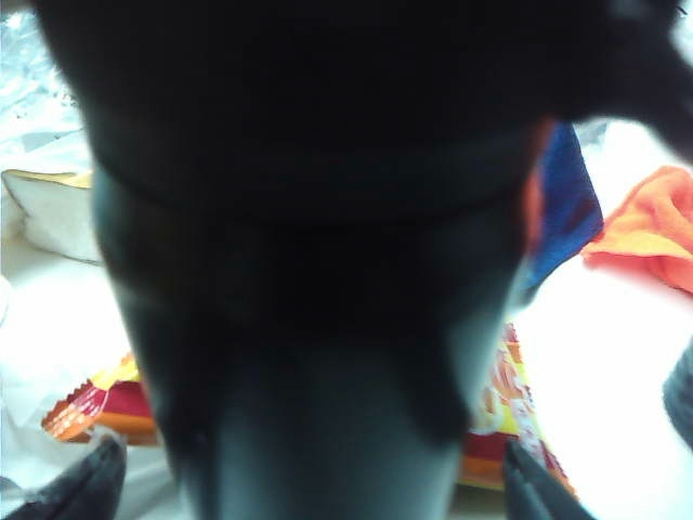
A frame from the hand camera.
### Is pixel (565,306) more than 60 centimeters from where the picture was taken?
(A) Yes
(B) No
(B) No

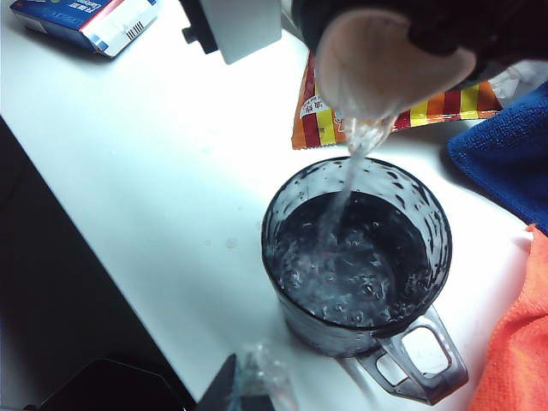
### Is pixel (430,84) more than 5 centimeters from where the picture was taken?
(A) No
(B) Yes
(B) Yes

